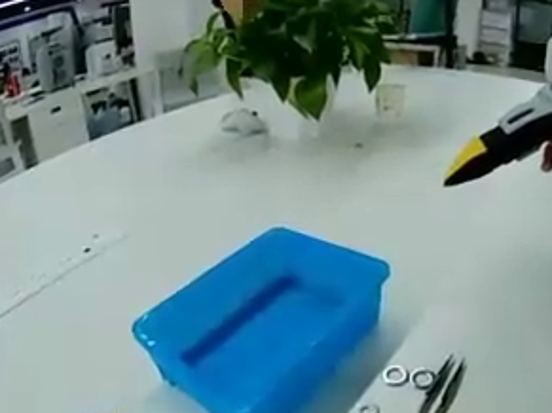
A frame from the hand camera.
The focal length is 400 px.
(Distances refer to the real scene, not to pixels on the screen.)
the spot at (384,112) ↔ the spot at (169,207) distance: 50 cm
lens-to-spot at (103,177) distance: 73 cm
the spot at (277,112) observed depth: 79 cm
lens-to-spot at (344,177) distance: 59 cm
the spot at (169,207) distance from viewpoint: 56 cm
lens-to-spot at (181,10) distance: 333 cm
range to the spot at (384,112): 81 cm
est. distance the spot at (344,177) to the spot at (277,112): 26 cm
